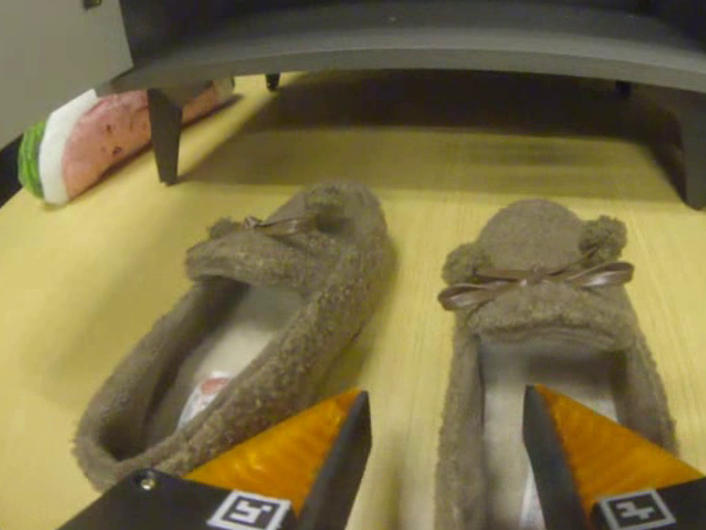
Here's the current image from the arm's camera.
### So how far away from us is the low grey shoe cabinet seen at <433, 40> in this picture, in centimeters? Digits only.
22.1

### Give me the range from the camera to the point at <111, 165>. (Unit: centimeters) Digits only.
39.2

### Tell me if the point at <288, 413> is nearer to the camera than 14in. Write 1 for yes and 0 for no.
1

